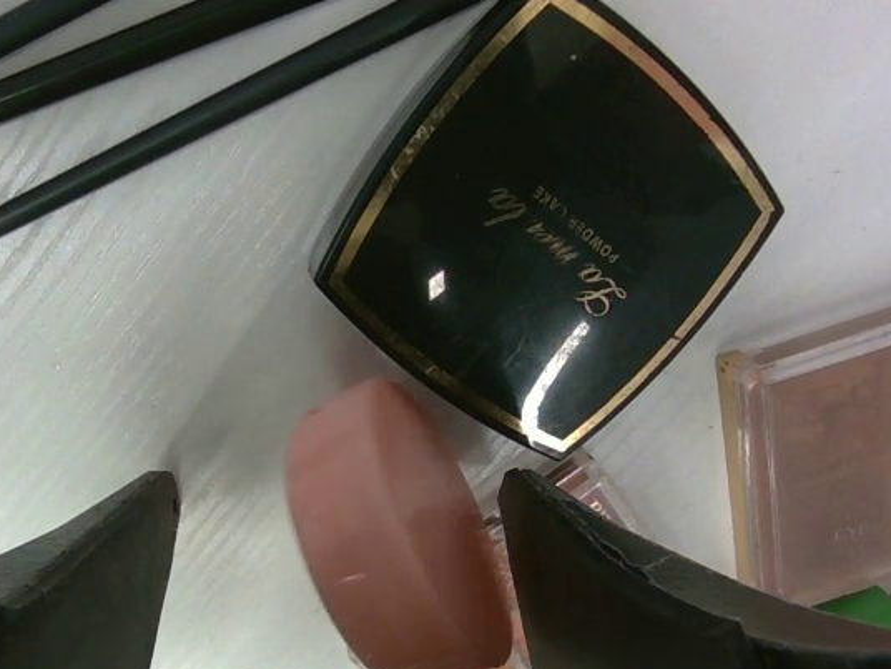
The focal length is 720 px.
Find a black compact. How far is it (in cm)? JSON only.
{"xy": [561, 215], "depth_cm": 12.2}
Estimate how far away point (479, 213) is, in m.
0.121
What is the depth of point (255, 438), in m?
0.150
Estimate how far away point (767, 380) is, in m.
0.151
